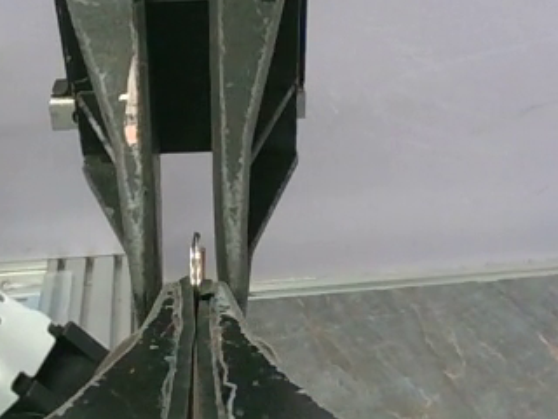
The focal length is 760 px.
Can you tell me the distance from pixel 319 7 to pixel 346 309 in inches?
10.97

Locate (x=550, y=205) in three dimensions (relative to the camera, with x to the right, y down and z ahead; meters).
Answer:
(0.285, -0.005, 0.831)

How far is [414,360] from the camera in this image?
0.668 m

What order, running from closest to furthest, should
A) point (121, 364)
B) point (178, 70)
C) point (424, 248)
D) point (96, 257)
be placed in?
point (121, 364) < point (178, 70) < point (96, 257) < point (424, 248)

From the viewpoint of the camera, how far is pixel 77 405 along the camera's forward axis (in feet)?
0.283

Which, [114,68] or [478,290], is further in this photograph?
[478,290]

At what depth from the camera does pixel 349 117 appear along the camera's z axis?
738 millimetres

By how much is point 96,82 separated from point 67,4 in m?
0.021

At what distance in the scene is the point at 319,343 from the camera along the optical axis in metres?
0.685

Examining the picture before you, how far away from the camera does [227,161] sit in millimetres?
171

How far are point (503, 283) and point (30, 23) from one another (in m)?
0.509

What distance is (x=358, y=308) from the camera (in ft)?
2.385

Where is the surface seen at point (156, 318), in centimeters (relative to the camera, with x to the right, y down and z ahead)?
(-2.0, 1.8, 12.2)

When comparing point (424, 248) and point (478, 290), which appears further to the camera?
point (424, 248)

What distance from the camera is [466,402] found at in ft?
2.061

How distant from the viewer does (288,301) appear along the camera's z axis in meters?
0.731

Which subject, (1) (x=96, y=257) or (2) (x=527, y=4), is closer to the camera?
(2) (x=527, y=4)

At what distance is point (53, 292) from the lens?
0.727 metres

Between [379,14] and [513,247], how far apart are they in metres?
0.320

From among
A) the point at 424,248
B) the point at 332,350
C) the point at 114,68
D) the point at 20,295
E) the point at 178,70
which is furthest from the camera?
the point at 424,248

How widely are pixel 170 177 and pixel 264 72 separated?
0.580m

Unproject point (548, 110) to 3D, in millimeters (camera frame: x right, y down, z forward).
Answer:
(261, -97, 767)
